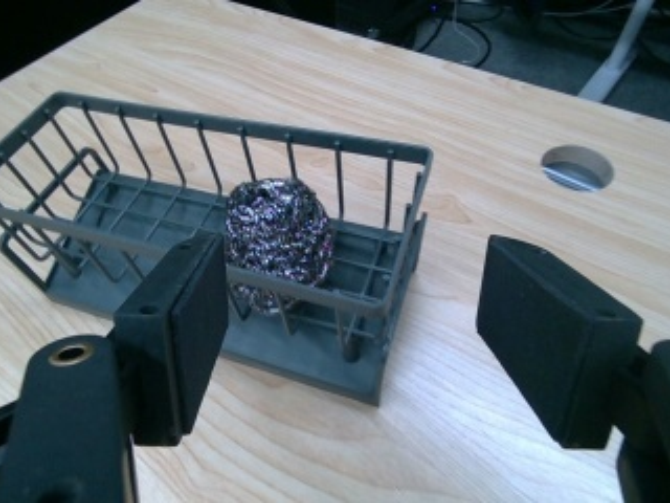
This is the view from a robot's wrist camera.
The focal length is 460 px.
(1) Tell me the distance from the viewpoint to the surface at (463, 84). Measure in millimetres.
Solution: ~411mm
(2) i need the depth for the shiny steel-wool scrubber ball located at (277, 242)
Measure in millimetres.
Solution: ~195mm
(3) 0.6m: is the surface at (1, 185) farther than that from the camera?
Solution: No
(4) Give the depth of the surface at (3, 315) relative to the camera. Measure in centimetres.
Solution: ~29.5cm
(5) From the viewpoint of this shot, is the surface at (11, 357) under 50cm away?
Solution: Yes
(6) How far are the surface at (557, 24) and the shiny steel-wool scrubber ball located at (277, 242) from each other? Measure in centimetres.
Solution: ~177.4cm
